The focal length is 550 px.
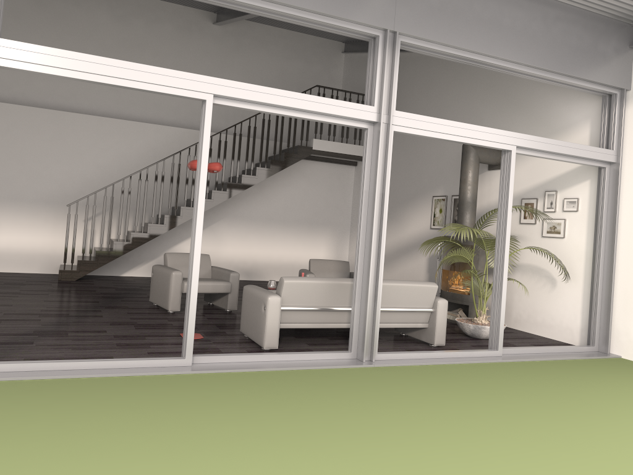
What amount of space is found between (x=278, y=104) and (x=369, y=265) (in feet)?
5.40

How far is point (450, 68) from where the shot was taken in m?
9.53

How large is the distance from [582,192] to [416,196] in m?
3.63

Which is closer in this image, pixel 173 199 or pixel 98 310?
pixel 98 310

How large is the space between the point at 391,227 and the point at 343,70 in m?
4.70

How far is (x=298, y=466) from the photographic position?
275 cm

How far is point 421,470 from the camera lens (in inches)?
111

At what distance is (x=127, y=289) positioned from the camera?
870 centimetres

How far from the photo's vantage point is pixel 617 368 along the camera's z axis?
563 cm

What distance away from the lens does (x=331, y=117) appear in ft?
16.3

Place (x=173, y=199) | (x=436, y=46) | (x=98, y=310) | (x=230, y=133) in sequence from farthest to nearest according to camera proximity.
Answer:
1. (x=230, y=133)
2. (x=173, y=199)
3. (x=98, y=310)
4. (x=436, y=46)

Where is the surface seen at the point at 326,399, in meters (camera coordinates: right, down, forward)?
(0.07, 1.29, 3.87)

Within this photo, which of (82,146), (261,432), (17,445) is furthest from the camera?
(82,146)

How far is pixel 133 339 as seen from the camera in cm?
525

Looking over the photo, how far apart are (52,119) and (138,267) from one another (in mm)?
3146

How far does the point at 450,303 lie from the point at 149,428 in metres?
6.07

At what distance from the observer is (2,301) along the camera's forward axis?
6792 millimetres

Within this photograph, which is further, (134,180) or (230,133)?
(230,133)

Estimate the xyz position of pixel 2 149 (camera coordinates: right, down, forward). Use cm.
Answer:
(-558, -118, 972)

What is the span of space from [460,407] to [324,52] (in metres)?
10.9

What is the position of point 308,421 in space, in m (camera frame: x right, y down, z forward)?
(-0.05, 1.27, 3.40)

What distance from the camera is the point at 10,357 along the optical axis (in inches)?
170
